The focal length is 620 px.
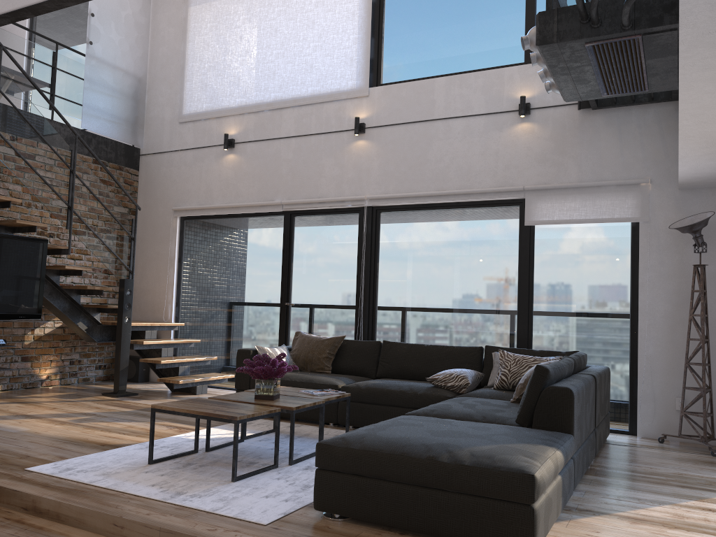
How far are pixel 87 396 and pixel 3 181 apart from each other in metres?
2.37

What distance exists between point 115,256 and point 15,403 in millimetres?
1692

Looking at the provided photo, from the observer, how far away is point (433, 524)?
256 centimetres

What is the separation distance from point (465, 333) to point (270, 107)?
3390mm

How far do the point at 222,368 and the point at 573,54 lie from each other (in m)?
5.19

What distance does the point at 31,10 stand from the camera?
369cm

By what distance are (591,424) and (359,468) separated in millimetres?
1923

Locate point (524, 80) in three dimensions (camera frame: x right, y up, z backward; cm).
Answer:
(155, 184, -576)

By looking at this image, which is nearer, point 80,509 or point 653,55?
point 80,509

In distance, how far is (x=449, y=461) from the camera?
257cm

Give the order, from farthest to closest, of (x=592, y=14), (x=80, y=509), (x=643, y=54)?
(x=643, y=54)
(x=592, y=14)
(x=80, y=509)

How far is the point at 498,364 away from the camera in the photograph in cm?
504

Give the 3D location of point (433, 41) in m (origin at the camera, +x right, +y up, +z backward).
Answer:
(0.77, 2.39, -6.28)

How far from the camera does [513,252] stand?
19.0 feet

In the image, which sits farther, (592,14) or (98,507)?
(592,14)

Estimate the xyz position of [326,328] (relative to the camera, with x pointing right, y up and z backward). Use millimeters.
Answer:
(-333, -538, -6642)

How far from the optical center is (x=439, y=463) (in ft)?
8.42

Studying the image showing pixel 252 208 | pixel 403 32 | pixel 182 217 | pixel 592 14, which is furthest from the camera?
pixel 182 217

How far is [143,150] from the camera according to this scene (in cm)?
796

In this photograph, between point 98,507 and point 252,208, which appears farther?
point 252,208

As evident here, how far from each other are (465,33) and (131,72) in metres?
4.24

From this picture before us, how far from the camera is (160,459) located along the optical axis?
3.70 m

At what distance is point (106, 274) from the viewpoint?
753cm
